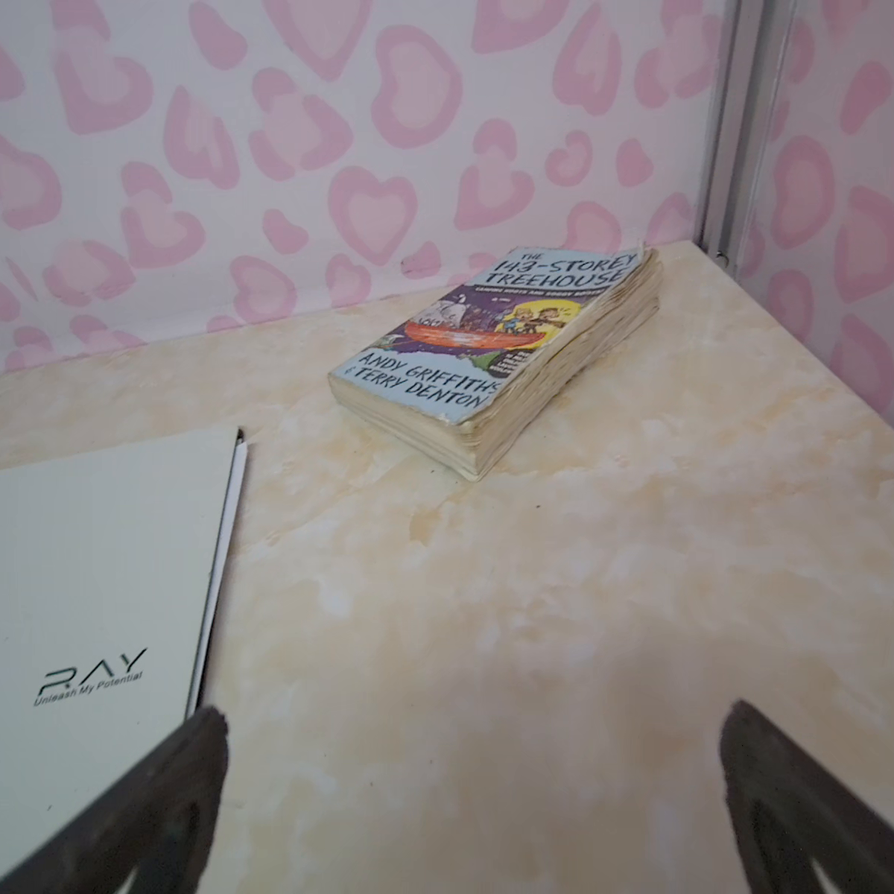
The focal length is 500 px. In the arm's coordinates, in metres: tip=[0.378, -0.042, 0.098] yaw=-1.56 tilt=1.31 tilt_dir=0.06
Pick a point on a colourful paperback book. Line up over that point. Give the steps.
Colourful paperback book: at (495, 357)
Going straight down, the gripper lands at: (511, 854)
Offset right in the image ≈ 0.008 m, after correcting for the viewing angle (in raw pixels, the point is left of the landing spot)
Offset up in the image ≈ 0.213 m
Image right, in the arm's axes = (cos(yaw), sin(yaw)) = (cos(-1.56), sin(-1.56)) = (0.011, -1.000)
Image up, in the arm's axes = (-sin(yaw), cos(yaw)) = (1.000, 0.011)
Move = offset right × image right + offset up × image up = 0.008 × (0.011, -1.000) + 0.213 × (1.000, 0.011) = (0.213, -0.006) m
Target = tip + move = (0.378, -0.042) + (0.213, -0.006) = (0.591, -0.048) m
Length of the move = √(0.213² + (-0.006)²) = 0.213 m
Lined up to begin with (within 0.02 m)? 0.213 ≥ 0.02, so no
